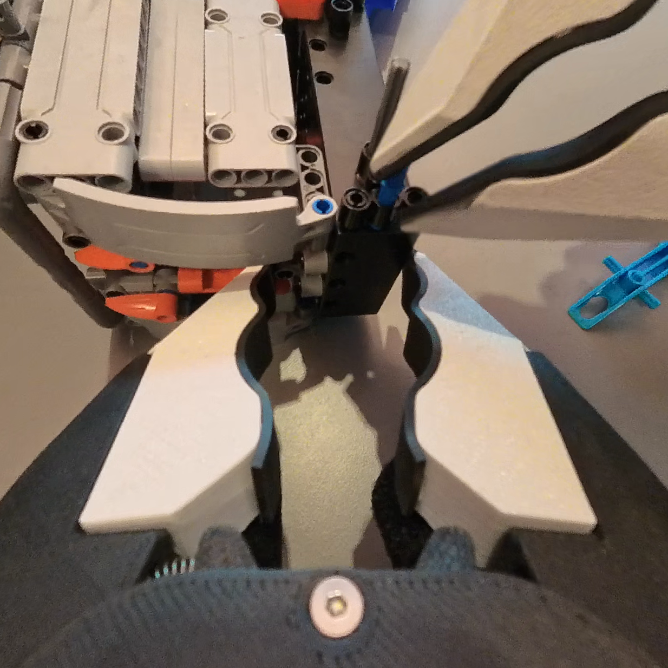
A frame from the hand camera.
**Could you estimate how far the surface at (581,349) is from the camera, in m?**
0.183

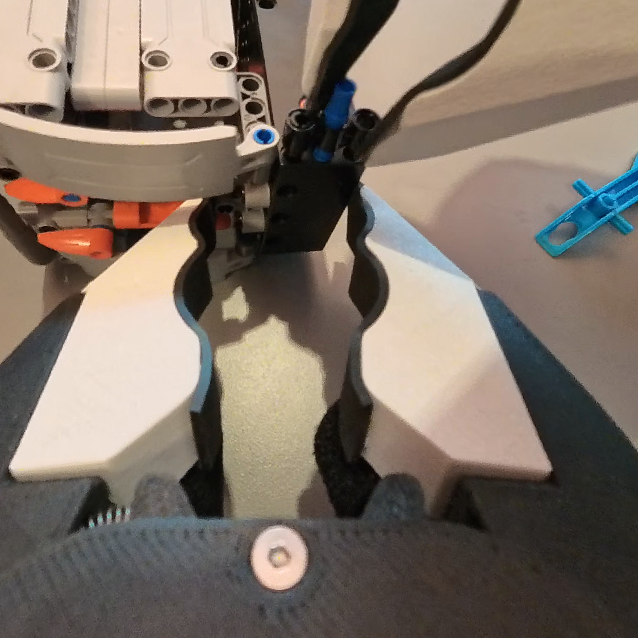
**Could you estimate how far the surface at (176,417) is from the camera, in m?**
0.070

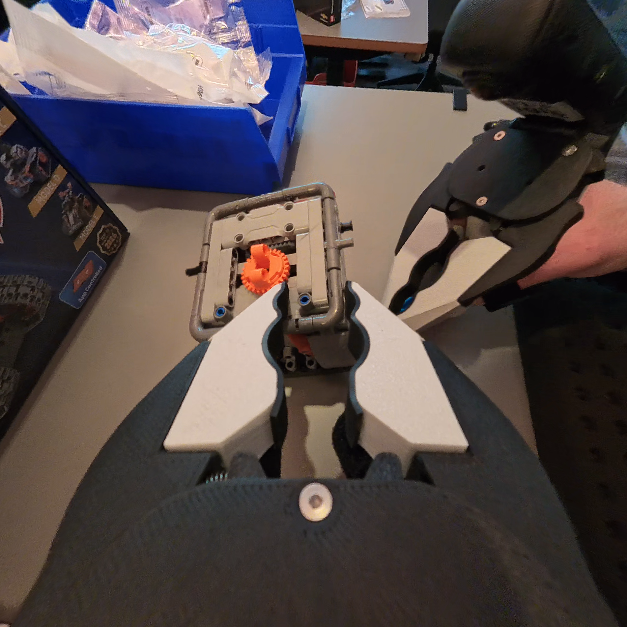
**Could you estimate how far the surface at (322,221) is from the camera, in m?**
0.159

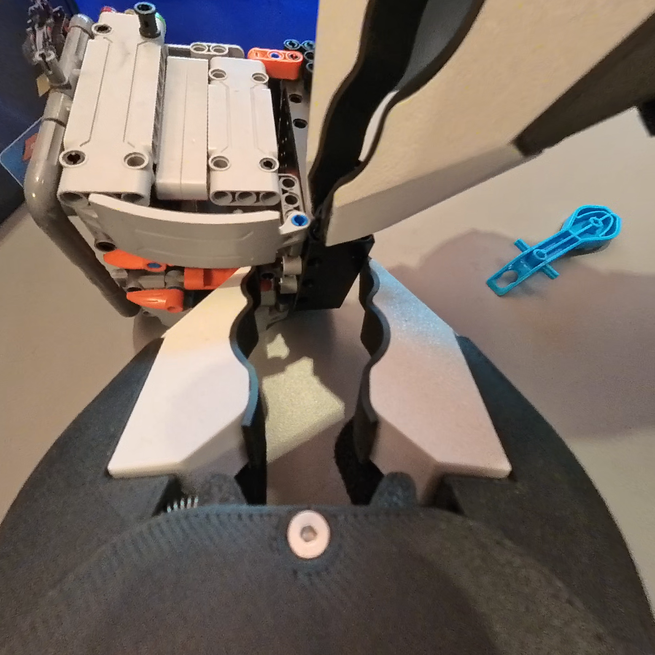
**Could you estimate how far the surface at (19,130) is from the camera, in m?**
0.174

